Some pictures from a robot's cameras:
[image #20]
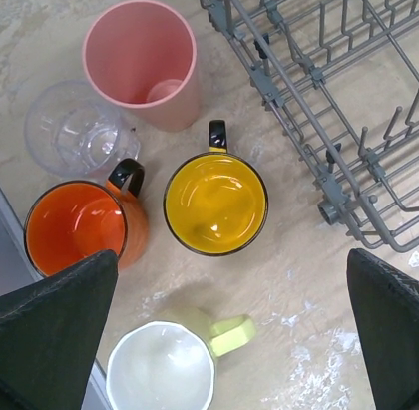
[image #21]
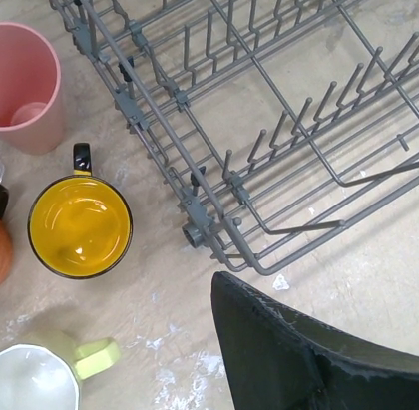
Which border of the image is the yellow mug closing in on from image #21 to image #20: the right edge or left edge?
right edge
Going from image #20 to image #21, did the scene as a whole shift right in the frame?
no
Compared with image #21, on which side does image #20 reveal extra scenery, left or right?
left
